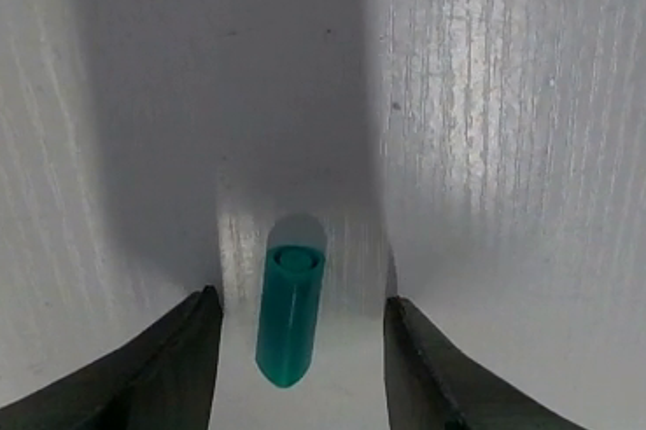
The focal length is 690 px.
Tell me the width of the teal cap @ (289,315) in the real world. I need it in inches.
Maybe 0.5 inches.
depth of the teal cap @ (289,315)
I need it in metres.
About 0.141 metres from the camera.
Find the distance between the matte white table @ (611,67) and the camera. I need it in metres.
About 0.124 metres from the camera.
